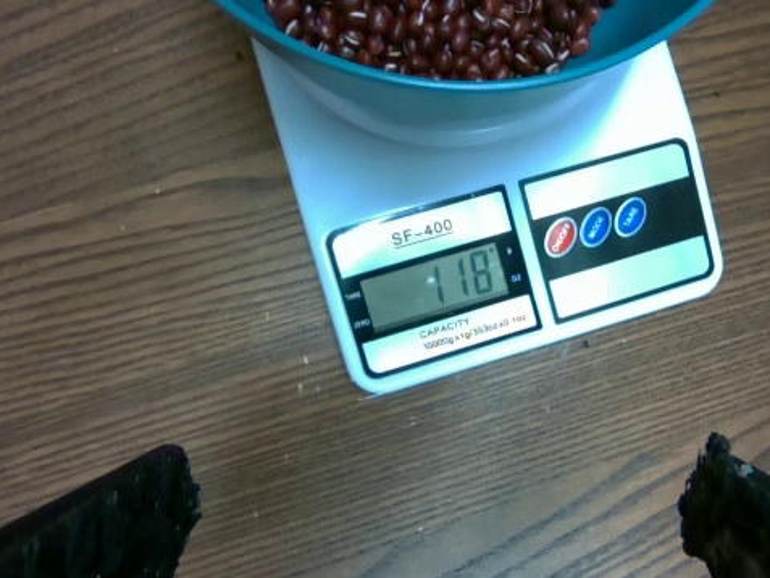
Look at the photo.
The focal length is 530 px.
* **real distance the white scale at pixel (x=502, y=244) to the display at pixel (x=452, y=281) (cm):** 2
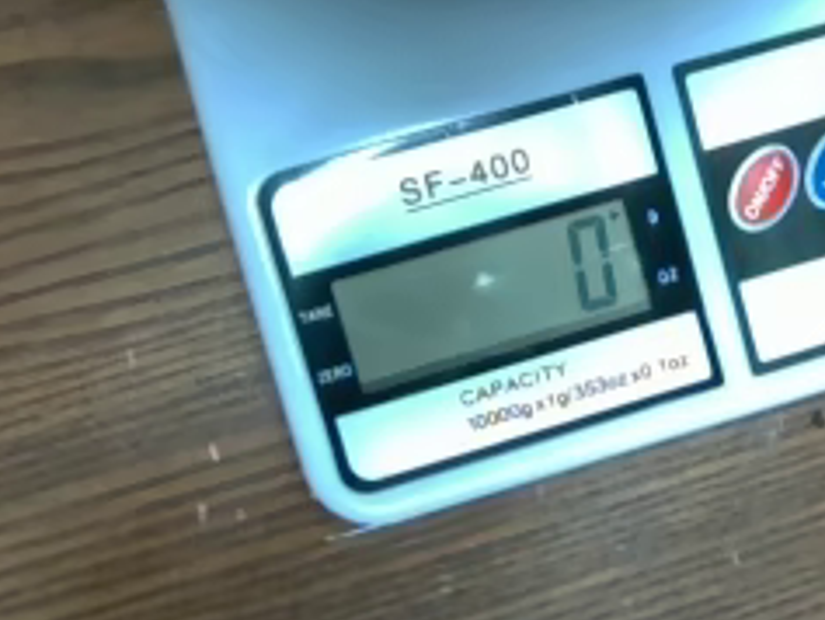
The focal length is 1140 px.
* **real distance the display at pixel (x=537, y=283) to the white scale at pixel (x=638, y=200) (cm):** 2
